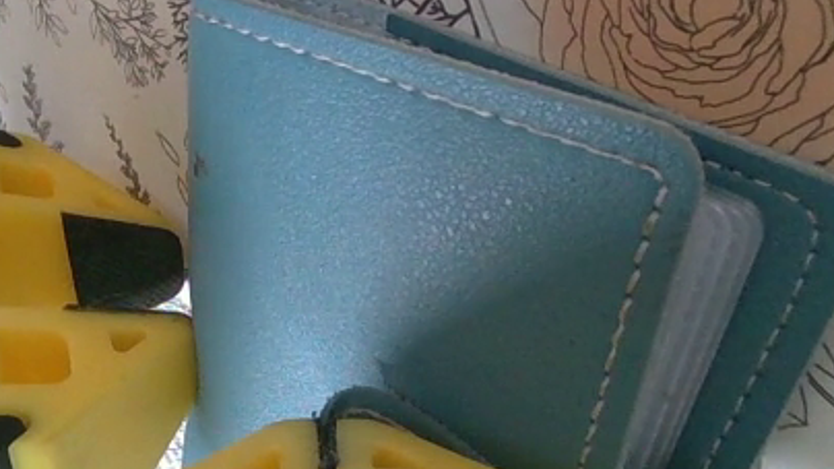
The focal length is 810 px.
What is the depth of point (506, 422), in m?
0.084
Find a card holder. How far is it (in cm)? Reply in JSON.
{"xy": [432, 220], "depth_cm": 8.4}
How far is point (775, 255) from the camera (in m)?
0.074
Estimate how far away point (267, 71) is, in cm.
9.5
